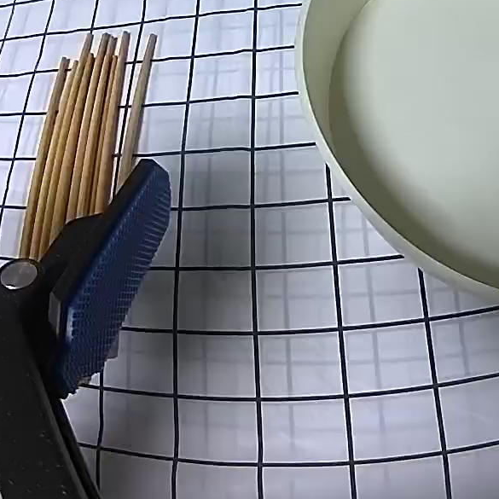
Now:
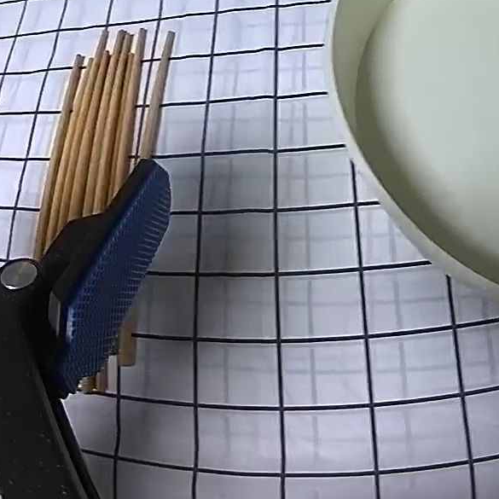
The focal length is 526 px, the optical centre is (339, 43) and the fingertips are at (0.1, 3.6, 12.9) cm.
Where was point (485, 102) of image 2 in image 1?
[459, 101]
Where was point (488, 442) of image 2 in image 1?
[461, 433]
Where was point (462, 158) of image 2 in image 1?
[439, 155]
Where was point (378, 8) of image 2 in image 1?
[351, 11]
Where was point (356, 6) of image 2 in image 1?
[328, 8]
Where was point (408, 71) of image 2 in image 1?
[381, 71]
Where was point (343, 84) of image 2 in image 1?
[314, 84]
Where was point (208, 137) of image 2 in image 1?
[188, 136]
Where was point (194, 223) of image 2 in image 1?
[175, 219]
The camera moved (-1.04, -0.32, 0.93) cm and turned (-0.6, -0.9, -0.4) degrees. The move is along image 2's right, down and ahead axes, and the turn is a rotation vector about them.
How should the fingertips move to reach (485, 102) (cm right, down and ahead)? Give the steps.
In image 1: (459, 101)
Lens distortion: too large to triangulate
Depth by eye ≈ 30.1 cm
Right of the camera ≈ 8.7 cm
Down from the camera ≈ 3.5 cm
From the fingertips = (right, down, depth) - fingertips = (8.7, 3.5, 30.1) - (0.1, 3.6, 12.9) = (8.6, -0.1, 17.2) cm
Between the fingers? no
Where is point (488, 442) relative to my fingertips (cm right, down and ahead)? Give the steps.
In image 1: (461, 433)
Lens distortion: too large to triangulate
Depth by eye ≈ 20.0 cm
Right of the camera ≈ 7.5 cm
Down from the camera ≈ 20.1 cm
From the fingertips = (right, down, depth) - fingertips = (7.5, 20.1, 20.0) - (0.1, 3.6, 12.9) = (7.4, 16.5, 7.1) cm
Between the fingers? no
